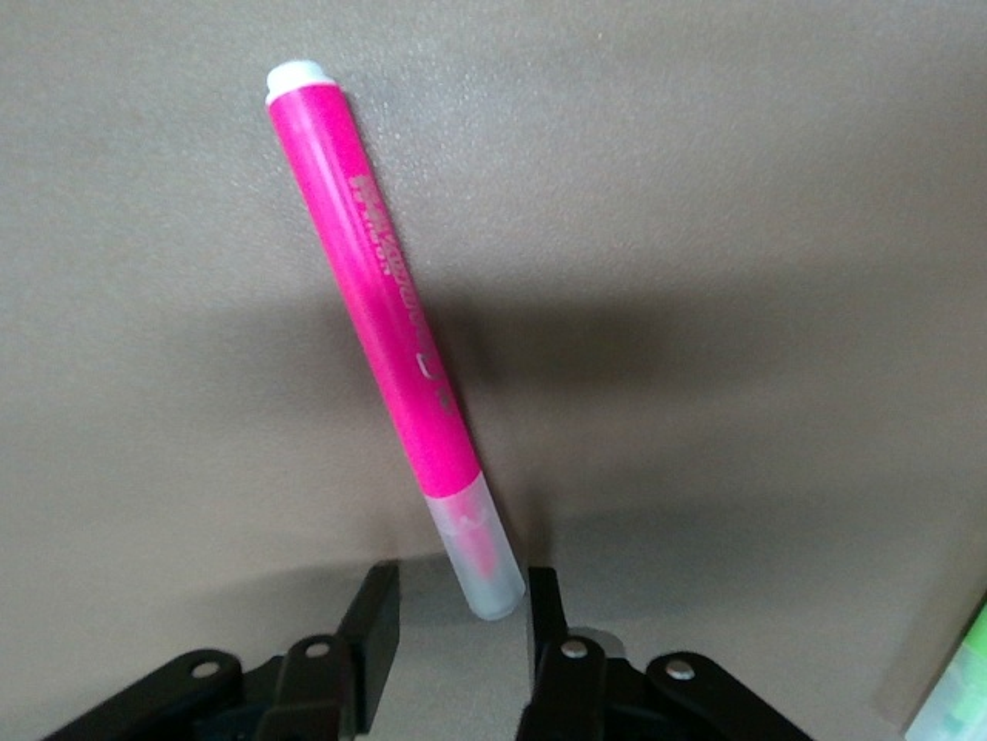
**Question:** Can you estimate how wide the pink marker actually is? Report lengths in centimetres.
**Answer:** ~1.5 cm.

